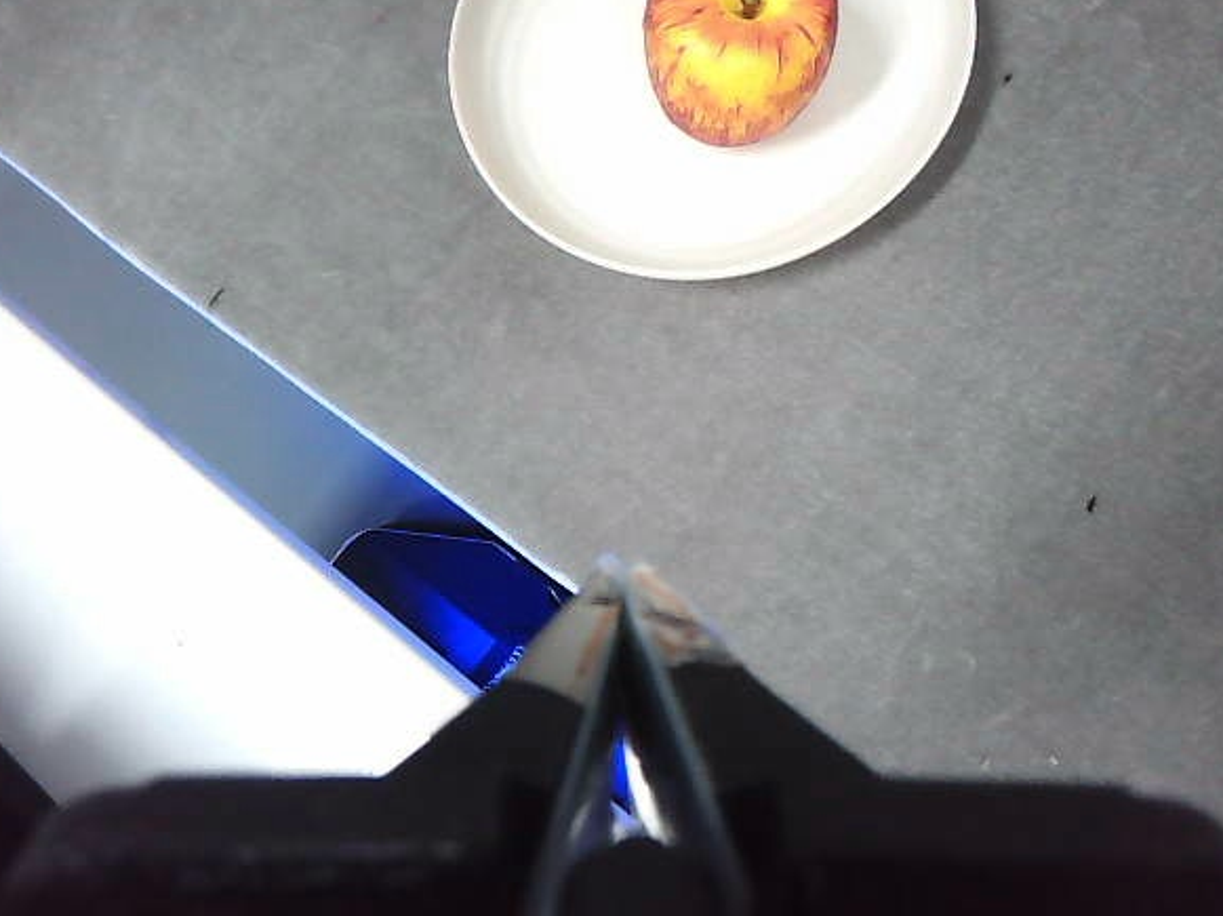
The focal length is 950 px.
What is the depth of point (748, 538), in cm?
34.5
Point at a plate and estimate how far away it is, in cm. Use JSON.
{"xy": [569, 135], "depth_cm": 38.8}
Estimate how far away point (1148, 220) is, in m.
0.346
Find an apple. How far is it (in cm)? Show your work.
Pixel: (742, 1)
Opposite edges: (645, 29), (836, 29)
Apparent size = 836 - 645 = 191 px
Physical size ≈ 6.5 cm
Distance from the camera = focal length · physical size / apparent size = 950 · 6.5 / 191 = 32.3 cm
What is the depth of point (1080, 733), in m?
0.312
